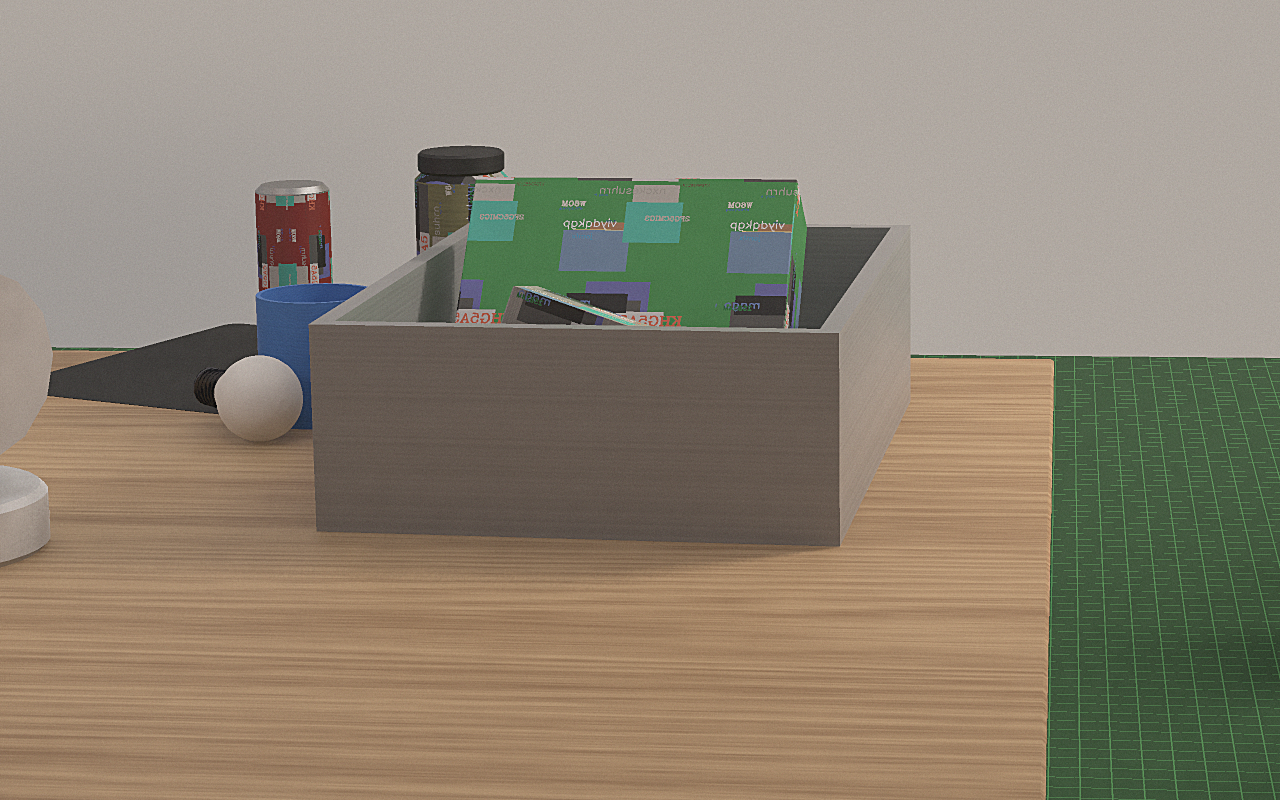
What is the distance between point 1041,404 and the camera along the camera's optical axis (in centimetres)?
211.8

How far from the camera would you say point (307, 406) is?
2072 mm

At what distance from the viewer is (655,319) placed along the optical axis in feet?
6.36

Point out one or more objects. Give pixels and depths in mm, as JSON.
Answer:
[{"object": "bulb", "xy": [253, 396], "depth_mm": 2013}]

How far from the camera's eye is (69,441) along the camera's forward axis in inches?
80.83

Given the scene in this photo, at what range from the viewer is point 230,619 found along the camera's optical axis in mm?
1622

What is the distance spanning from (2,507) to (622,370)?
34.8 centimetres

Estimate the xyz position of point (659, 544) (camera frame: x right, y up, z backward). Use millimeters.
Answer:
(11, -81, -1761)

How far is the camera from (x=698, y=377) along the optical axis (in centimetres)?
174.3

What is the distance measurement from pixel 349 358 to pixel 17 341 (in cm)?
18.4

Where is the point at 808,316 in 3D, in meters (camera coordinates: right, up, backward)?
(0.113, 0.056, -2.122)

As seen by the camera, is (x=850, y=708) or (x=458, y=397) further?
(x=458, y=397)

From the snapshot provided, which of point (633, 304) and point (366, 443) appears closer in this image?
point (366, 443)

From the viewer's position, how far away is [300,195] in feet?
7.33

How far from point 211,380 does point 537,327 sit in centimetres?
37.9

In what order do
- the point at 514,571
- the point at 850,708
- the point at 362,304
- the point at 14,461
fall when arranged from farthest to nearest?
the point at 14,461 → the point at 362,304 → the point at 514,571 → the point at 850,708

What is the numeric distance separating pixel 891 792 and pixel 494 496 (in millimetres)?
493

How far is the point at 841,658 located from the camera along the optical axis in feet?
5.04
